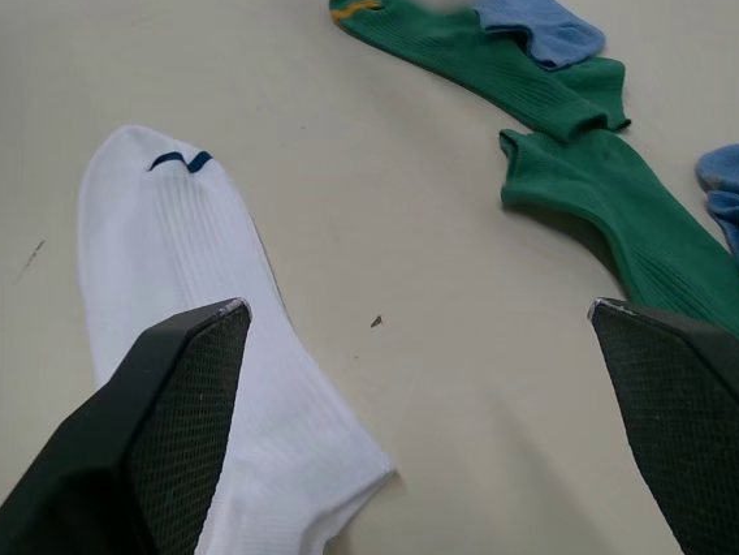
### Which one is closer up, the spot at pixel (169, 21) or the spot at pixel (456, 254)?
The spot at pixel (456, 254).

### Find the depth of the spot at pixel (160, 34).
31.8 cm.

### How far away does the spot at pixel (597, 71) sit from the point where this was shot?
31.6 cm.

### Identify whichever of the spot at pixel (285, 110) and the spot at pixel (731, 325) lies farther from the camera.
The spot at pixel (285, 110).

